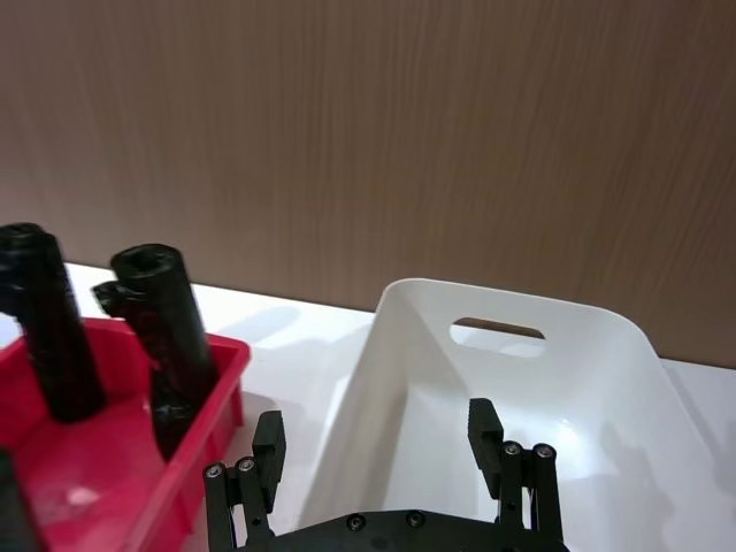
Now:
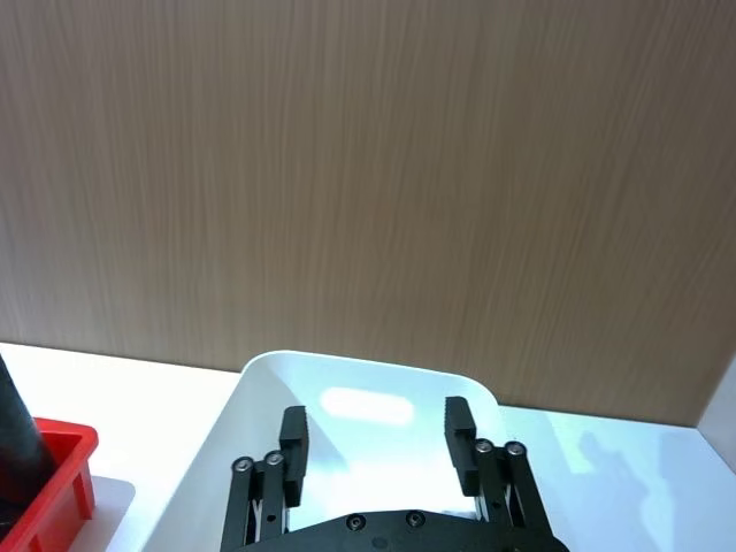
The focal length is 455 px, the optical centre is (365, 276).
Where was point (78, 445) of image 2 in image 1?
[235, 357]
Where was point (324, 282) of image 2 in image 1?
[445, 218]
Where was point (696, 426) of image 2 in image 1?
out of view
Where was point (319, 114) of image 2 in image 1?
[452, 38]
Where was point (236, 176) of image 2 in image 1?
[363, 108]
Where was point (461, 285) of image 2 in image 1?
[591, 221]
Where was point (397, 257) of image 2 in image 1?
[524, 190]
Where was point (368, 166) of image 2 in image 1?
[501, 93]
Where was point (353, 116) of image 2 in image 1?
[489, 39]
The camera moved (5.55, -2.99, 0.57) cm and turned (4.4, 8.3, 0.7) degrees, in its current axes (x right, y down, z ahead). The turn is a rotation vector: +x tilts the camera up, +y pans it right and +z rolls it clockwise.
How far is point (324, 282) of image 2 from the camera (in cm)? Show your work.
In image 1: (445, 218)
Lens distortion: small
Corrected for the turn = (445, 218) rotated by (-4.4, -8.3, -0.7) degrees = (377, 253)
Disparity in x = 377 - 324 = 53 px
Pixels from centre = 377 - 365 = 12 px
Depth = (focal length * move right - pixels from centre * move ahead) / disparity = (455 * 5.55 - 12 * 0.57) / 53 = (2525.25 - 6.84) / 53 = 2518.41 / 53 = 47.5 cm
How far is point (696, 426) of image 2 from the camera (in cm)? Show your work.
In image 1: out of view, so can't triangulate
Depth ~ 51.1 cm
